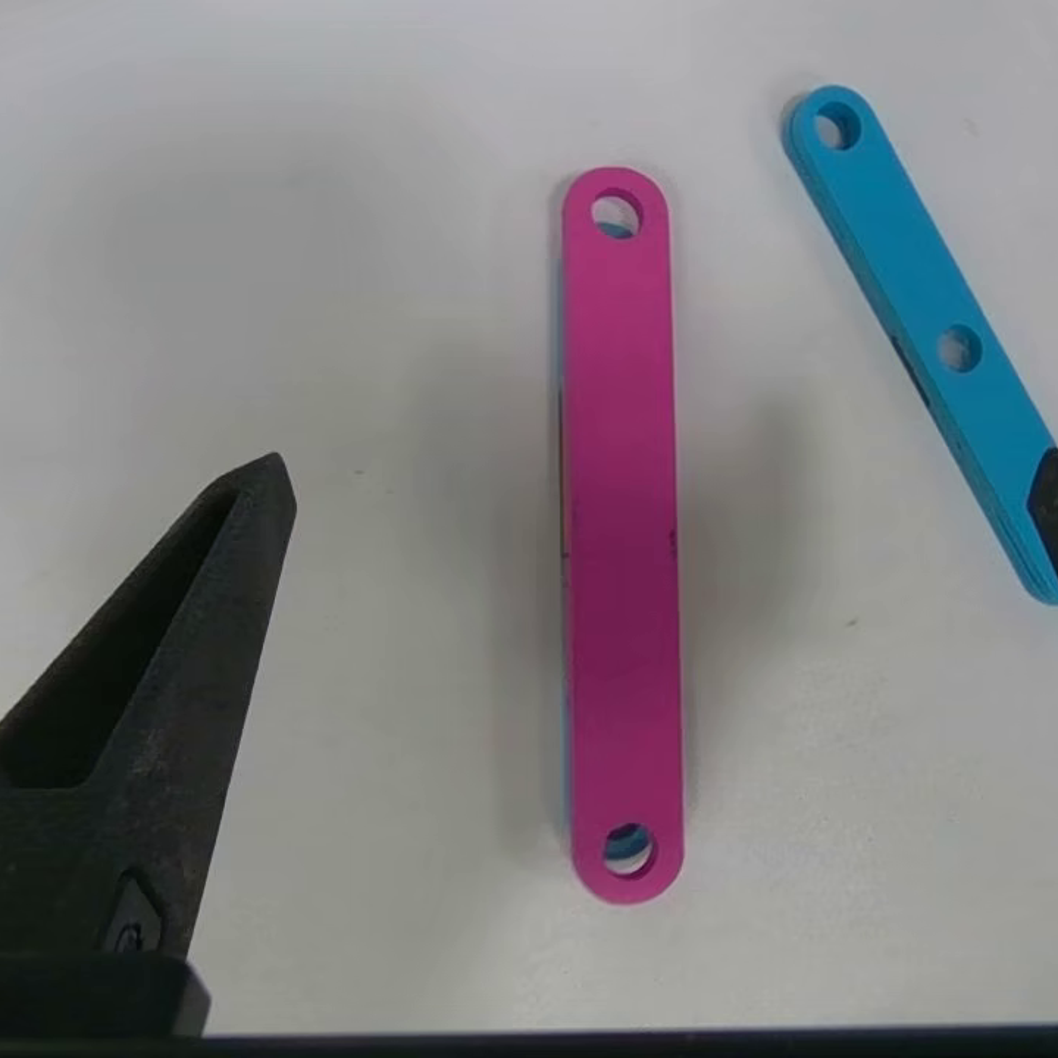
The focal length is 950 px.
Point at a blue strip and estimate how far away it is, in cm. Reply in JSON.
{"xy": [916, 294], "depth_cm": 19.0}
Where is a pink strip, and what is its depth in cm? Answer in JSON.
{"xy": [620, 531], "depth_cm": 17.1}
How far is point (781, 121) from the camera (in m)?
0.196
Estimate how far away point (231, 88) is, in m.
0.173
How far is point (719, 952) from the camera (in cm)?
17.4
